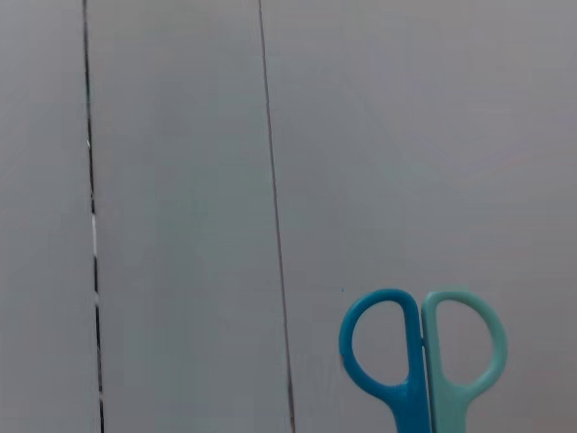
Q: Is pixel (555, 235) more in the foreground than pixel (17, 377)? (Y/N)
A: Y
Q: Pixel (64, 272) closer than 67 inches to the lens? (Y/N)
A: Y
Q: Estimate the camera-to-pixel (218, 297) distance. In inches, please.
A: 24.1 inches
